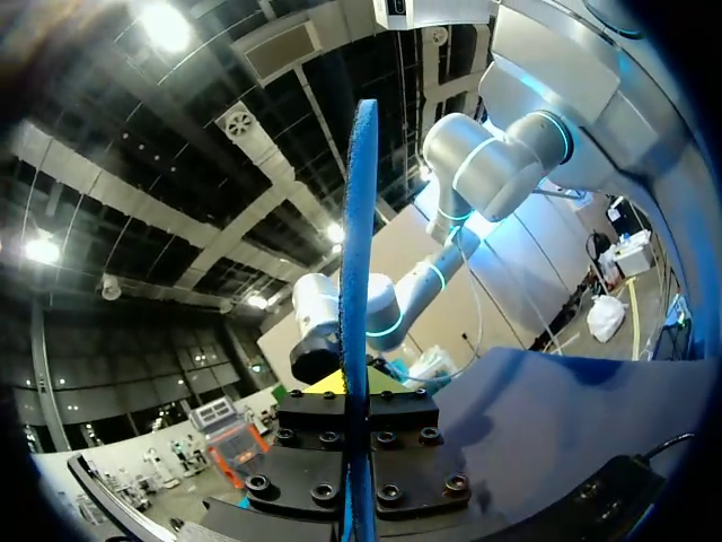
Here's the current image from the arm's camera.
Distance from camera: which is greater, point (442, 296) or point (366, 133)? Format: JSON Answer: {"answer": "point (442, 296)"}
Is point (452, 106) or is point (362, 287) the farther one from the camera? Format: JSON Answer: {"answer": "point (452, 106)"}
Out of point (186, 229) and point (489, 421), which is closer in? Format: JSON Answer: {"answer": "point (489, 421)"}
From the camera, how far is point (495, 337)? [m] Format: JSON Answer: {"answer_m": 1.84}
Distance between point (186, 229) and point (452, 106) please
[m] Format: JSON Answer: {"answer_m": 8.76}
